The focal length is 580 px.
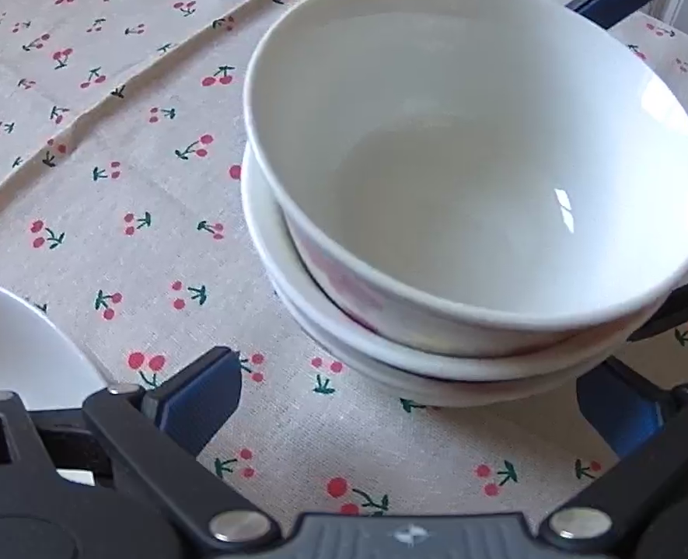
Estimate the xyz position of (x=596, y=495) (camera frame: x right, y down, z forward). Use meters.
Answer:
(0.032, 0.029, 0.067)

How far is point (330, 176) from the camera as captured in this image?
15.8 centimetres

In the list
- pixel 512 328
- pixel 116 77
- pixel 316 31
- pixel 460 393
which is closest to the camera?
pixel 512 328

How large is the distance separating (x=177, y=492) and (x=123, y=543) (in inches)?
0.62

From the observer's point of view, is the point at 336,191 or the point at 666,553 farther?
the point at 336,191

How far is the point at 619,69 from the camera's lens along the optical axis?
13.7 centimetres

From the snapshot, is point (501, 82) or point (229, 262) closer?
point (501, 82)

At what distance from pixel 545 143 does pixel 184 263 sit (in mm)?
128

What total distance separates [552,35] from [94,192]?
0.180 metres

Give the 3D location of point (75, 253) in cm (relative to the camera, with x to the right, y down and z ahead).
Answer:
(-10.3, -0.8, 20.5)

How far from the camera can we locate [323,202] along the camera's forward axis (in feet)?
0.514

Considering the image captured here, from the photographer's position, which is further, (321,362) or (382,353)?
(321,362)

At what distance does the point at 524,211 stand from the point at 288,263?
0.251ft

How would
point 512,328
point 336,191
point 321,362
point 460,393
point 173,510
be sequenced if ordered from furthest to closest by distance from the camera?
point 321,362 → point 336,191 → point 460,393 → point 512,328 → point 173,510

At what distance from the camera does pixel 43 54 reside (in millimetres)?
272

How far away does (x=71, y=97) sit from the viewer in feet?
0.823

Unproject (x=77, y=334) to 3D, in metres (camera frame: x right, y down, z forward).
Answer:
(-0.094, 0.021, 0.189)

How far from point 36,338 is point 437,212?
118 mm

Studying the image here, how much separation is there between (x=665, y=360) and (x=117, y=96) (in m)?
0.252

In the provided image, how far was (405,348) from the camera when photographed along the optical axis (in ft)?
0.349

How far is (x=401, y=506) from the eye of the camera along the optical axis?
0.159m

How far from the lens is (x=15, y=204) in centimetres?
21.6

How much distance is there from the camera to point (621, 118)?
138 mm
